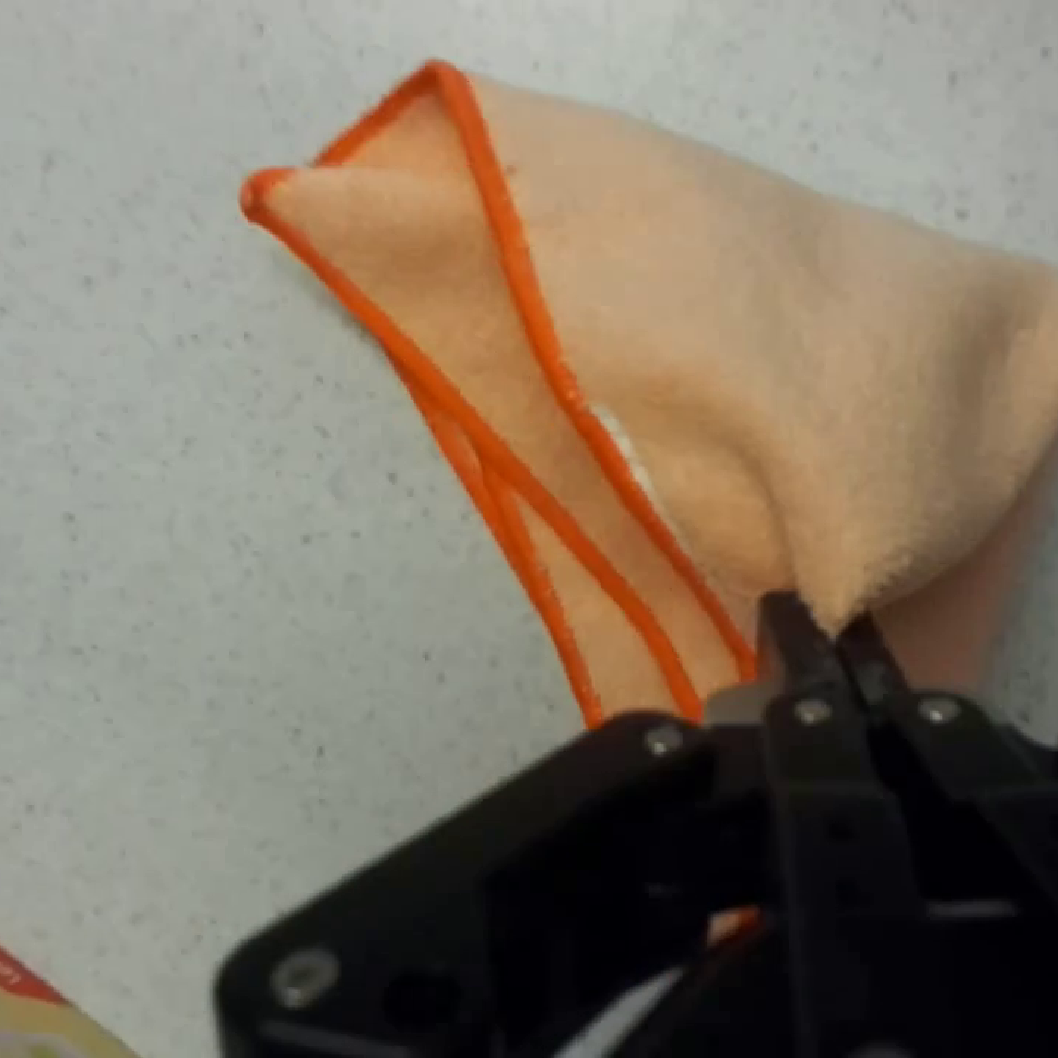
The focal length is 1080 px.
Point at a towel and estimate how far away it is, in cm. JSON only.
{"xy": [741, 379], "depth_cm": 19.1}
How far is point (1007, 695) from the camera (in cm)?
24.4
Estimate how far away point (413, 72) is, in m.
0.245
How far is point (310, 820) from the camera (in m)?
0.281
